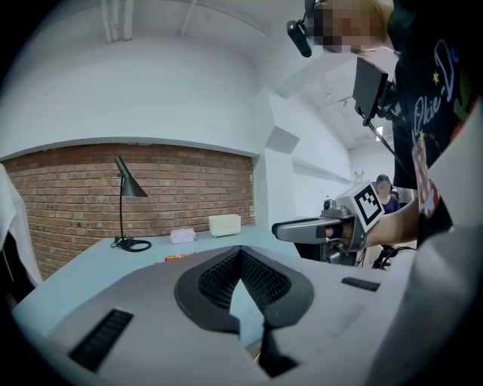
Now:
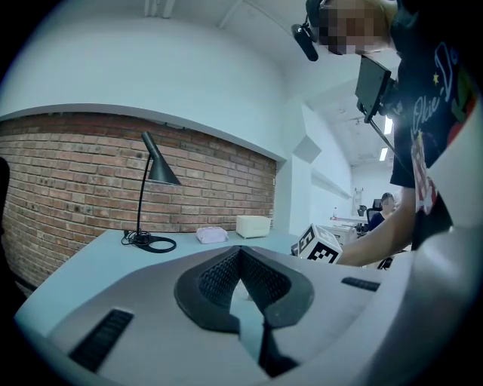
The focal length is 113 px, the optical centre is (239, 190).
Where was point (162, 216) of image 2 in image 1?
[144, 223]
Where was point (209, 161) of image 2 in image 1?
[179, 169]
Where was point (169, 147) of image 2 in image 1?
[142, 163]
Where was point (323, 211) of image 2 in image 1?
[314, 200]
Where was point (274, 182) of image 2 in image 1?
[251, 179]
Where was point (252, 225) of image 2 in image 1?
[221, 224]
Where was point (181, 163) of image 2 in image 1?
[153, 176]
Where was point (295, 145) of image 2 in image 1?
[266, 138]
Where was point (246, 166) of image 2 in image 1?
[217, 167]
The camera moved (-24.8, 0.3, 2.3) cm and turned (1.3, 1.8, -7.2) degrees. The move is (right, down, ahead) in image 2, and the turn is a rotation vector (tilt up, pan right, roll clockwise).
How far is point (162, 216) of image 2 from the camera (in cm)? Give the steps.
In image 1: (144, 223)
Lens distortion: too large to triangulate
Depth: about 58.2 cm
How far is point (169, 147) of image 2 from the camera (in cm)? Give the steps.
In image 1: (142, 163)
Lens distortion: too large to triangulate
Depth: about 60.6 cm
